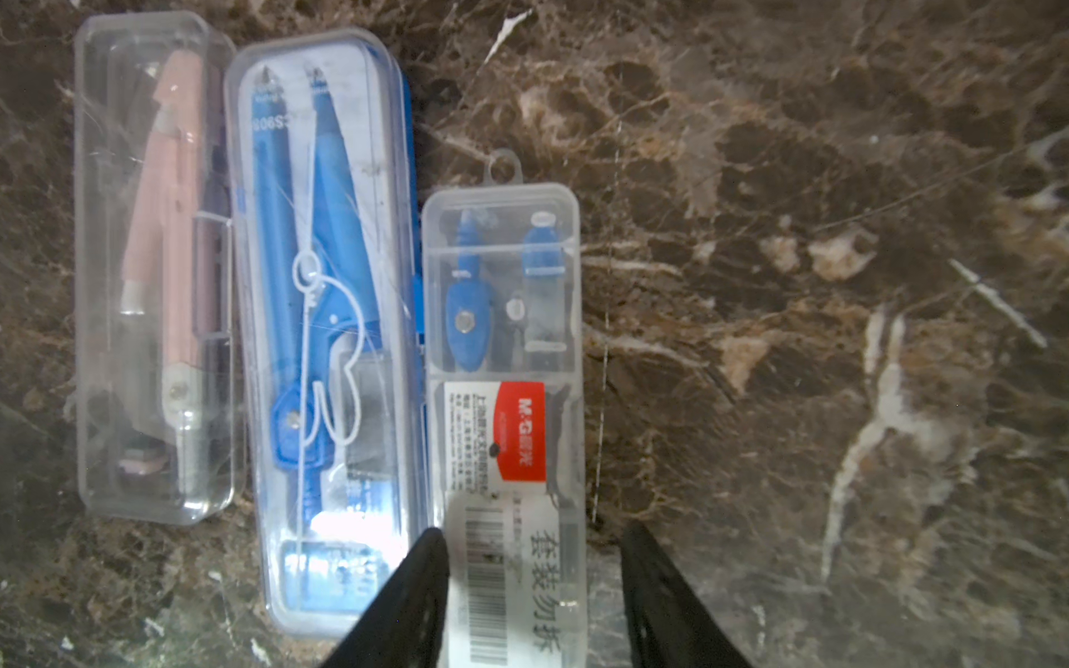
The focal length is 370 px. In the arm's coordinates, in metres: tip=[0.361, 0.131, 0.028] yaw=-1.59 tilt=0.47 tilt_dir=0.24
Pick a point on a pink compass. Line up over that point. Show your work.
Pink compass: pixel (152, 265)
Going straight down, the gripper lands at: (534, 544)
Offset right in the image: about -0.120 m
Offset up in the image: about 0.069 m
Image right, in the arm's axes = (cos(yaw), sin(yaw)) = (cos(-1.59), sin(-1.59)) = (-0.019, -1.000)
Image up, in the arm's axes = (-sin(yaw), cos(yaw)) = (1.000, -0.019)
Move = offset right * image right + offset up * image up = -0.120 * (-0.019, -1.000) + 0.069 * (1.000, -0.019) = (0.071, 0.119) m
Target = tip + move = (0.361, 0.131) + (0.071, 0.119) = (0.432, 0.250) m
Length of the move = sqrt(0.071^2 + 0.119^2) = 0.139 m
Lined up to begin with (within 0.02 m)? 0.139 >= 0.02, so no
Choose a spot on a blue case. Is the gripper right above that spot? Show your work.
Blue case: pixel (324, 324)
Going straight down, the gripper lands at: (534, 544)
Offset right in the image: about -0.060 m
Offset up in the image: about 0.052 m
Image right, in the arm's axes = (cos(yaw), sin(yaw)) = (cos(-1.59), sin(-1.59)) = (-0.019, -1.000)
Image up, in the arm's axes = (-sin(yaw), cos(yaw)) = (1.000, -0.019)
Move = offset right * image right + offset up * image up = -0.060 * (-0.019, -1.000) + 0.052 * (1.000, -0.019) = (0.053, 0.059) m
Target = tip + move = (0.361, 0.131) + (0.053, 0.059) = (0.414, 0.190) m
Length of the move = sqrt(0.053^2 + 0.059^2) = 0.079 m
Lined up (within 0.02 m)? 0.079 >= 0.02, so no
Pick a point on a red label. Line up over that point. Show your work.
Red label: pixel (523, 432)
Going straight down, the gripper lands at: (534, 544)
Offset right in the image: about -0.004 m
Offset up in the image: about 0.027 m
Image right, in the arm's axes = (cos(yaw), sin(yaw)) = (cos(-1.59), sin(-1.59)) = (-0.019, -1.000)
Image up, in the arm's axes = (-sin(yaw), cos(yaw)) = (1.000, -0.019)
Move = offset right * image right + offset up * image up = -0.004 * (-0.019, -1.000) + 0.027 * (1.000, -0.019) = (0.027, 0.003) m
Target = tip + move = (0.361, 0.131) + (0.027, 0.003) = (0.388, 0.134) m
Length of the move = sqrt(0.027^2 + 0.003^2) = 0.027 m
Lined up to begin with (within 0.02 m)? 0.027 >= 0.02, so no
